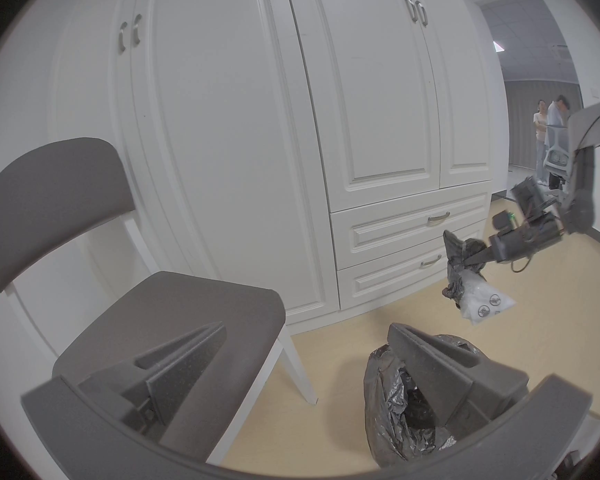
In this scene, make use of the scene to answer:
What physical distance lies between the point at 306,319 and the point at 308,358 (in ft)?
0.459

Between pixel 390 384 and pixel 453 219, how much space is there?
2.035 feet

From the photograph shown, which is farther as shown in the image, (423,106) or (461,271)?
(423,106)

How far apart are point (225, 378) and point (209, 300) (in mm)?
131

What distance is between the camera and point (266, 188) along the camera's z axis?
0.399 meters

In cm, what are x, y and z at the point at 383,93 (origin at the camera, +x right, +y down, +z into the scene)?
(20.7, -36.7, 34.1)

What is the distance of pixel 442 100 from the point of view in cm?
35.7

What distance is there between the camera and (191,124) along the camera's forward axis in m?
0.309

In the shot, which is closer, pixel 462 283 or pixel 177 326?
pixel 177 326

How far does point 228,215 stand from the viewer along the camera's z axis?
1.342 ft

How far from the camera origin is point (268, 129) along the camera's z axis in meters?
0.346

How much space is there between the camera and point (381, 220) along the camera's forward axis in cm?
48.8

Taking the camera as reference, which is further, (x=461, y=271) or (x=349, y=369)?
(x=349, y=369)

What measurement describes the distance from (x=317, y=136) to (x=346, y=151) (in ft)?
0.255

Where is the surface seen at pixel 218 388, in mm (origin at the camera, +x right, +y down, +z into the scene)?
(-76, 136, 126)

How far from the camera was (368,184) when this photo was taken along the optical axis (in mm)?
439

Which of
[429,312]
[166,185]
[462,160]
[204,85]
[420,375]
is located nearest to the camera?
[420,375]

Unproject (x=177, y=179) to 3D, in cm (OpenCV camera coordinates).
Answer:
(-28.2, -13.7, 35.1)

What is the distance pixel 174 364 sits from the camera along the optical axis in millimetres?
50

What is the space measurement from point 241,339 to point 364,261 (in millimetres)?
450

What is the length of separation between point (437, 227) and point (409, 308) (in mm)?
337

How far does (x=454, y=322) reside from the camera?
493mm

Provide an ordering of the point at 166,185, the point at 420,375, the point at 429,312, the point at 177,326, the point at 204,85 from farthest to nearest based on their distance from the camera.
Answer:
1. the point at 429,312
2. the point at 166,185
3. the point at 204,85
4. the point at 177,326
5. the point at 420,375
